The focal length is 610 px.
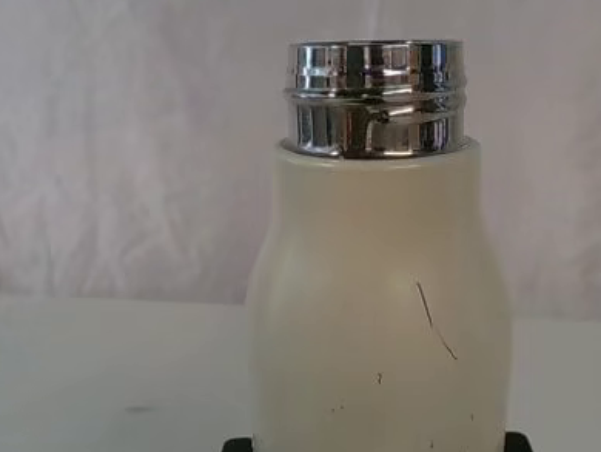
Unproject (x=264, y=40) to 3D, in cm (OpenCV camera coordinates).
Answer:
(-3.1, -16.2, 54.3)

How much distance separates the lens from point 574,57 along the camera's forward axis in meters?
0.491

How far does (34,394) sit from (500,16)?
457mm

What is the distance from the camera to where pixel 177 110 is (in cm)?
58.2

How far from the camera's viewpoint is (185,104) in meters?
0.578

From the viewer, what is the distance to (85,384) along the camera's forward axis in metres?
0.435

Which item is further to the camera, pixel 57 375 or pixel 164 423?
pixel 57 375

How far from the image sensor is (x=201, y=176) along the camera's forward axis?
597 millimetres

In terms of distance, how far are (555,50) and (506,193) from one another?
0.127 m

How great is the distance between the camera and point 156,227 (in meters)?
0.626

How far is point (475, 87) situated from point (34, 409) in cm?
41.9

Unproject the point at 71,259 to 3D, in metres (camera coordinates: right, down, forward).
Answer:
(-0.242, 0.037, 0.662)

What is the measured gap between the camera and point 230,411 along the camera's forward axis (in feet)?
1.286

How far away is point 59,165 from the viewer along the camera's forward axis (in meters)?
0.632

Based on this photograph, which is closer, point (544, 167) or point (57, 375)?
point (57, 375)

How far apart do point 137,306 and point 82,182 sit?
0.156 meters

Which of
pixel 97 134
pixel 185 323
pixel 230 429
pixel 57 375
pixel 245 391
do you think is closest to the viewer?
pixel 230 429
